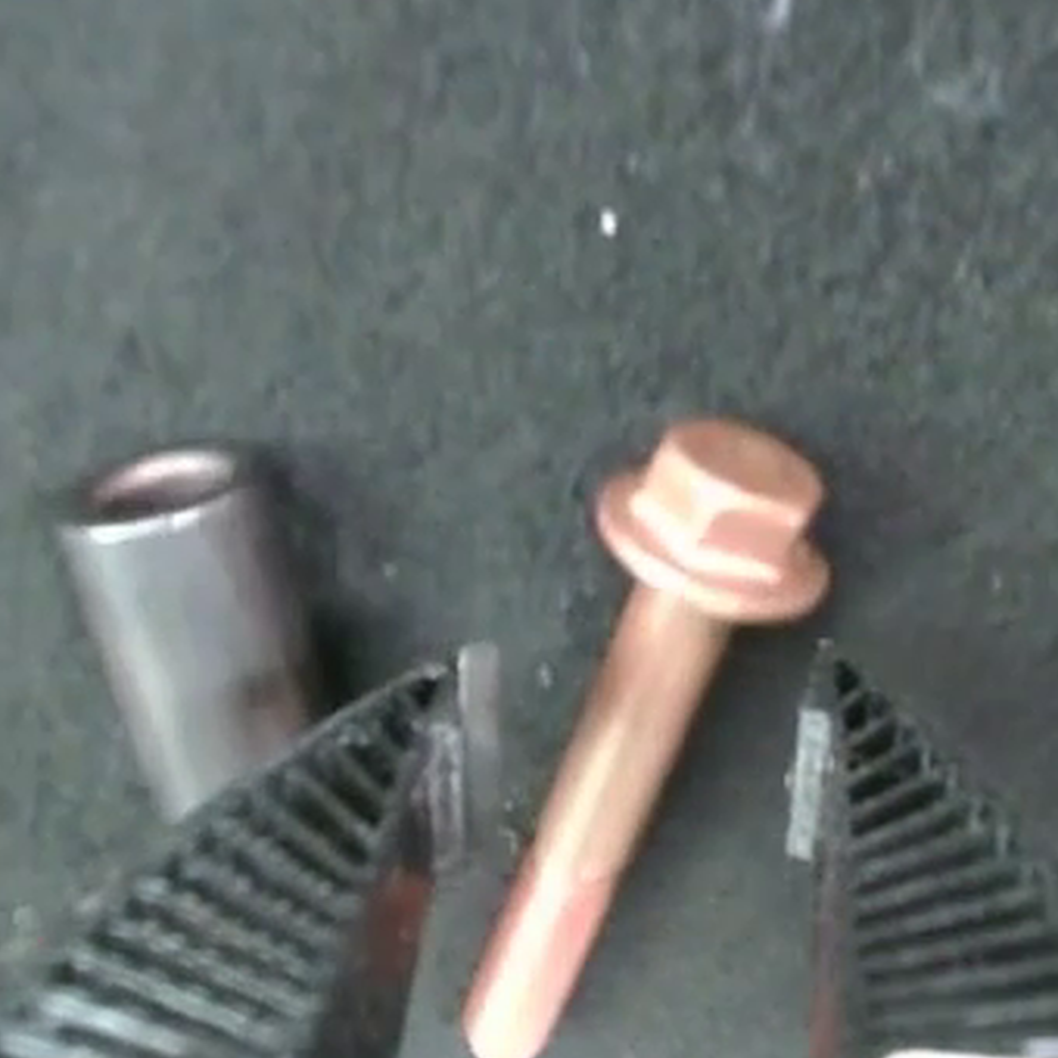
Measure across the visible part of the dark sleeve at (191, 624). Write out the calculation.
True size ~ 2.0 cm
Edge pixels: (103, 658), (319, 577)
Apparent size = sqrt((319 - 103)**2 + (658 - 577)**2) = 231 px
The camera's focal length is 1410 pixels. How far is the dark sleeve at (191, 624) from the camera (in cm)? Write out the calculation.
Distance from the camera = focal length * true size / apparent size = 1410 * 2.0 / 231 = 12.2 cm
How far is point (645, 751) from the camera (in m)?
0.131
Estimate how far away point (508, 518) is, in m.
0.126
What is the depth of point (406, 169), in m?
0.113
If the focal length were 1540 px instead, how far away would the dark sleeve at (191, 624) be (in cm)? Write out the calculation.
Distance from the camera = focal length * true size / apparent size = 1540 * 2.0 / 231 = 13.3 cm
